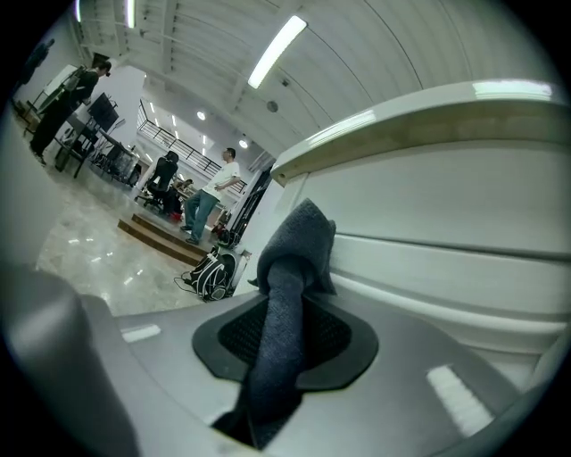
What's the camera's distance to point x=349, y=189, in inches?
Approximately 4.7 in.
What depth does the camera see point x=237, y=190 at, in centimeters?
Approximately 578.8 cm.
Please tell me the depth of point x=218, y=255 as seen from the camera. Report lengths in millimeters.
Approximately 1064 mm.
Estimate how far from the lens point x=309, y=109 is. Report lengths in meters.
Approximately 1.741 m.
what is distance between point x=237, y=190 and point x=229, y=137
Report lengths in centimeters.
Approximately 231.8 cm.
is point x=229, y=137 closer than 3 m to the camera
No.
